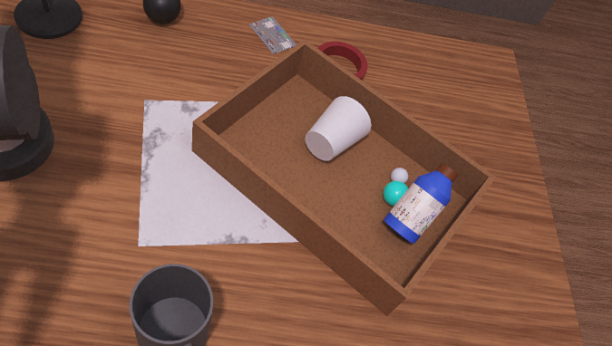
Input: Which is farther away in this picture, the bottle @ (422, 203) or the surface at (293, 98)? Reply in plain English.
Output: Ranking the bottle @ (422, 203) and the surface at (293, 98) by depth, the farther comes out as the surface at (293, 98).
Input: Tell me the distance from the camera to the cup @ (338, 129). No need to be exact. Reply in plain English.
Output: The depth of the cup @ (338, 129) is 80 cm.
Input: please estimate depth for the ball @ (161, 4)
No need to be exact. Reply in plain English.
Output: Measured from the camera, the ball @ (161, 4) is 89 cm away.
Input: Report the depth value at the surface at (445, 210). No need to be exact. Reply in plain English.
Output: In camera coordinates, the surface at (445, 210) has a depth of 84 cm.
